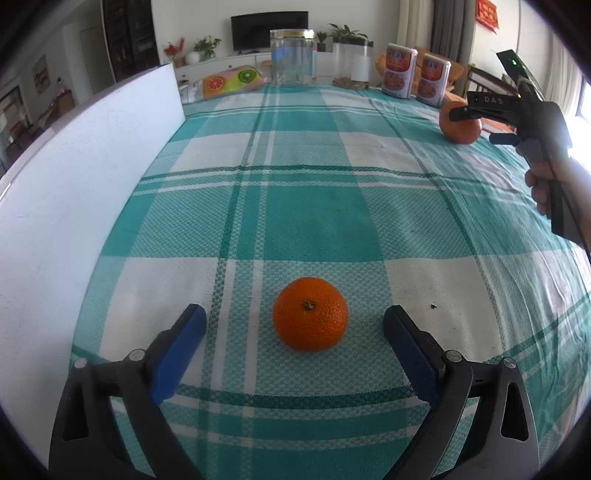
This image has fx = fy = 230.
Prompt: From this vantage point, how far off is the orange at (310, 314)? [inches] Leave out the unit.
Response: 3.5

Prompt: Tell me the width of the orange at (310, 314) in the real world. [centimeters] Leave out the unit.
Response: 3.3

